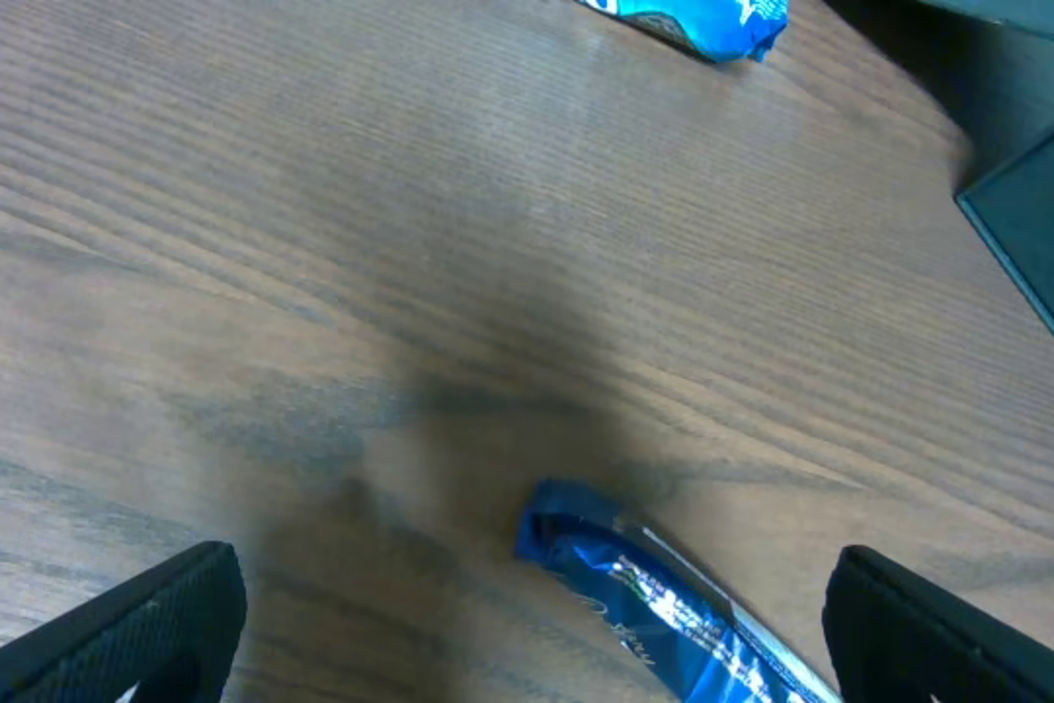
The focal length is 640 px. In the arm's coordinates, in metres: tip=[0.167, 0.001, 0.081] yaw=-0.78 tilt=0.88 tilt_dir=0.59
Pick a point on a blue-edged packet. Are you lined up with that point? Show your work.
Blue-edged packet: at (688, 631)
Spot straight below the gripper: (442, 597)
Gap right in the picture: about 0.069 m
Gap up in the picture: about -0.010 m
Picture right, in the arm's axes = (cos(yaw), sin(yaw)) = (cos(-0.78), sin(-0.78)) = (0.711, -0.703)
Picture up, in the arm's axes = (-sin(yaw), cos(yaw)) = (0.703, 0.711)
Move = gap right * picture right + gap up * picture up = 0.069 * (0.711, -0.703) + (-0.010) * (0.703, 0.711) = (0.042, -0.056) m
New position = tip + move = (0.167, 0.001) + (0.042, -0.056) = (0.209, -0.055) m
Length of the move = sqrt(0.042^2 + (-0.056)^2) = 0.070 m
Lined up (within 0.02 m)? 0.070 >= 0.02, so no
